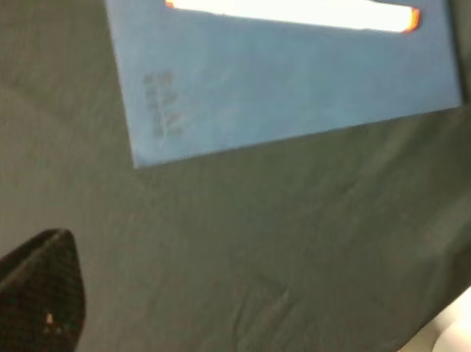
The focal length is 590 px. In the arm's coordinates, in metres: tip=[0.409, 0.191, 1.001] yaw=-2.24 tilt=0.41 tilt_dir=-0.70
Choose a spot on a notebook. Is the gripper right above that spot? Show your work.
Notebook: at (213, 80)
Spot straight below the gripper: (302, 169)
Offset right in the image ≈ -0.055 m
Offset up in the image ≈ 0.058 m
Image right, in the arm's axes = (cos(yaw), sin(yaw)) = (cos(-2.24), sin(-2.24)) = (-0.620, -0.784)
Image up, in the arm's axes = (-sin(yaw), cos(yaw)) = (0.784, -0.620)
Move = offset right × image right + offset up × image up = -0.055 × (-0.620, -0.784) + 0.058 × (0.784, -0.620) = (0.080, 0.007) m
Target = tip + move = (0.409, 0.191) + (0.080, 0.007) = (0.489, 0.198) m
Distance to move = √(0.080² + 0.007²) = 0.080 m
Lined up (within 0.02 m)? 0.080 ≥ 0.02, so no
